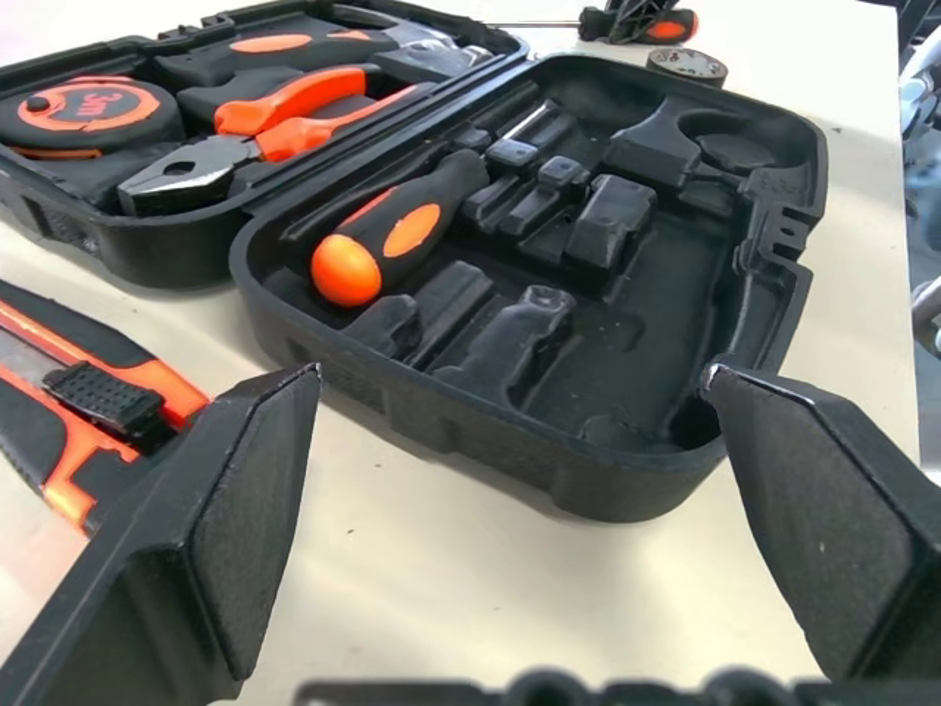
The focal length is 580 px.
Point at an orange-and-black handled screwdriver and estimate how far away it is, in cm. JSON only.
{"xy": [377, 246], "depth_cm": 16.6}
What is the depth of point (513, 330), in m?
0.148
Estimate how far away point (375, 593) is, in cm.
12.1
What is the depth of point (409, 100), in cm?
22.6
